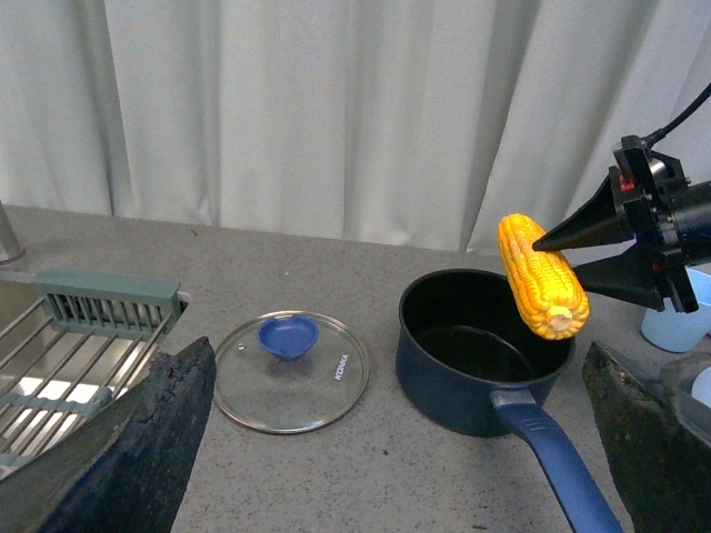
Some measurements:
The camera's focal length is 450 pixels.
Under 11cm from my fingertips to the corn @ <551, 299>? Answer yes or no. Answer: no
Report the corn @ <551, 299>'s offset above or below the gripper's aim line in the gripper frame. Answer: 10.3cm down
